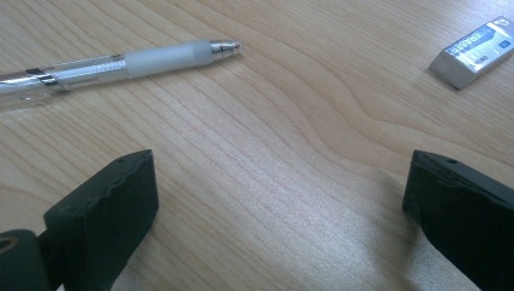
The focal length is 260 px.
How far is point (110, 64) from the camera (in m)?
0.12
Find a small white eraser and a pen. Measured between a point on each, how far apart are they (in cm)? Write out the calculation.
Small white eraser: at (472, 56), depth ~ 11.6 cm
Pen: at (27, 86), depth ~ 11.4 cm
Offset in the image plane ~ 19.6 cm
Depth offset = 11.6 - 11.4 = 0.2 cm
Distance = sqrt(offset in the image plane**2 + depth offset**2) = sqrt(19.6**2 + 0.2**2) = 19.6 cm
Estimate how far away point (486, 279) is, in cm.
6.2
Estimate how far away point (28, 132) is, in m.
0.11
